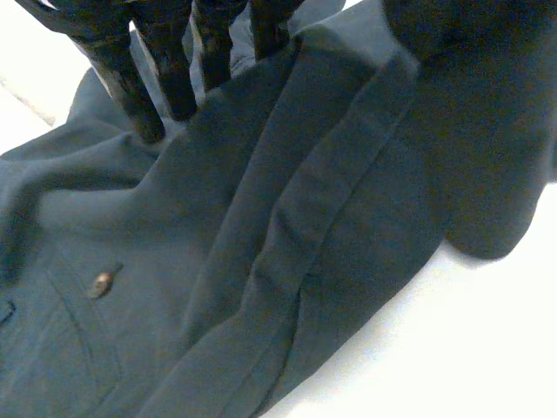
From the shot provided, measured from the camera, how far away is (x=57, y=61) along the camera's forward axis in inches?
22.26

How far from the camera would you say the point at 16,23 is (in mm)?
520

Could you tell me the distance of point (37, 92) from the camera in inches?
22.91
